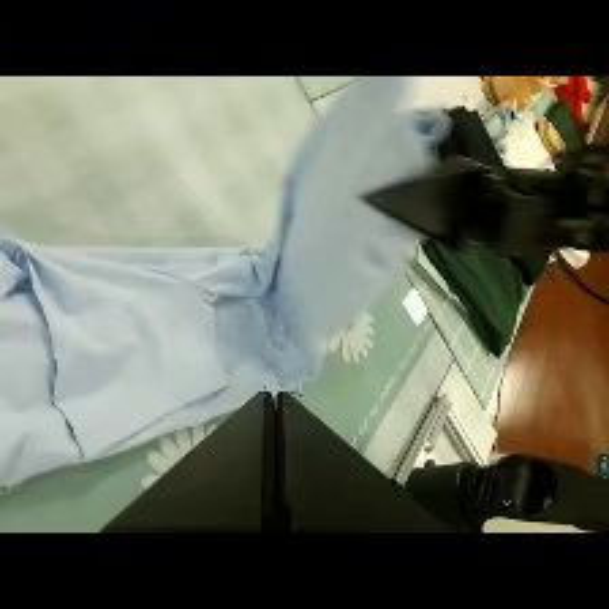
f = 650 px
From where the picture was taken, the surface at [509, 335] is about 106.0 centimetres away.
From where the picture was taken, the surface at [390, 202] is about 44.0 centimetres away.
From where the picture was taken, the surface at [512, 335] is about 107.3 centimetres away.
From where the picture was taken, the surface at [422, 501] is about 73.1 centimetres away.
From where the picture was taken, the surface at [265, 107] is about 79.9 centimetres away.
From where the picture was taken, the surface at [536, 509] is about 66.8 centimetres away.
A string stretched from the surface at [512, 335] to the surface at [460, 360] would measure 14.8 centimetres.
